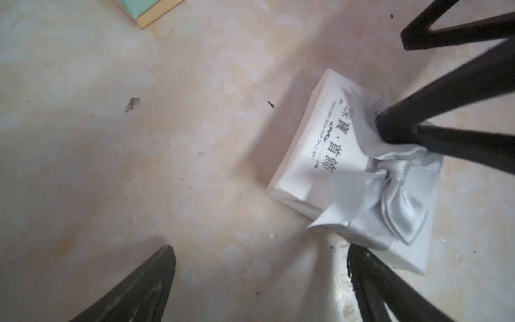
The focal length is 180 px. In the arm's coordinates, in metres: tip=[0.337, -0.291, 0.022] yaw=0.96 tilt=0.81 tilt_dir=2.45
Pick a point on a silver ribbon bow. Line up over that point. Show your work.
Silver ribbon bow: at (374, 212)
Where the gripper would land: (258, 251)
Offset right in the image ≈ 0.048 m
Offset up in the image ≈ 0.019 m
Image right, in the arm's axes = (cos(yaw), sin(yaw)) = (cos(0.96), sin(0.96)) = (0.574, 0.819)
Image up, in the arm's axes = (-sin(yaw), cos(yaw)) = (-0.819, 0.574)
Move = offset right × image right + offset up × image up = 0.048 × (0.574, 0.819) + 0.019 × (-0.819, 0.574) = (0.012, 0.050) m
New position = tip + move = (0.337, -0.291) + (0.012, 0.050) = (0.349, -0.241) m
Length of the move = √(0.012² + 0.050²) = 0.051 m
Lined up to begin with (within 0.02 m)? 0.051 ≥ 0.02, so no
